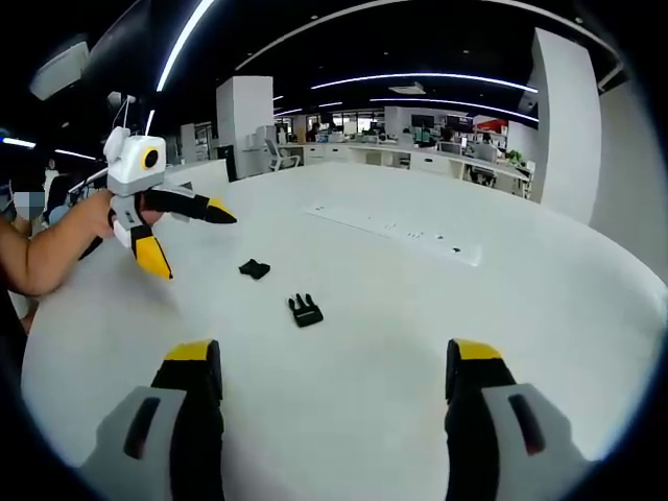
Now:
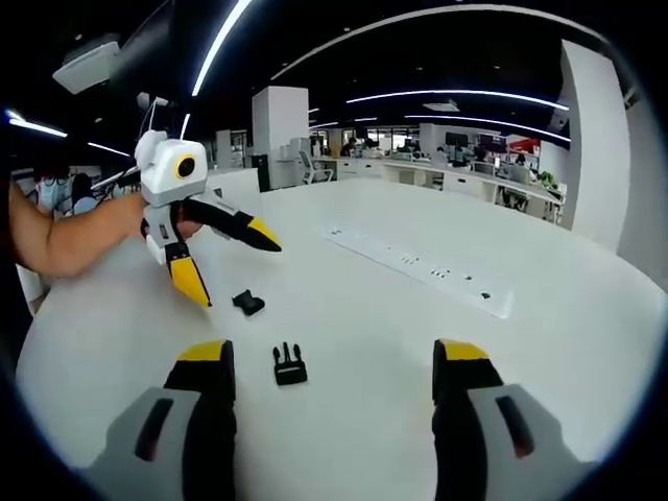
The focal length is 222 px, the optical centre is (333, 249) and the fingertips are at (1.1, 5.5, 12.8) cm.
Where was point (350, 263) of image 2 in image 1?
[336, 232]
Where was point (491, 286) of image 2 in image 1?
[461, 243]
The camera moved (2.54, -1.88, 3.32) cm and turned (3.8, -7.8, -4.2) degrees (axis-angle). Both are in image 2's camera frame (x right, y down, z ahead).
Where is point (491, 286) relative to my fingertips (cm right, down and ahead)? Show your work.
Same point in image 1: (461, 243)
Lens distortion: too large to triangulate
Depth by eye ≈ 19.5 cm
Right of the camera ≈ 17.3 cm
Down from the camera ≈ 4.0 cm
From the fingertips = (right, down, depth) − fingertips = (17.3, 4.0, 19.5) − (1.1, 5.5, 12.8) = (16.2, -1.5, 6.7) cm
Between the fingers? no
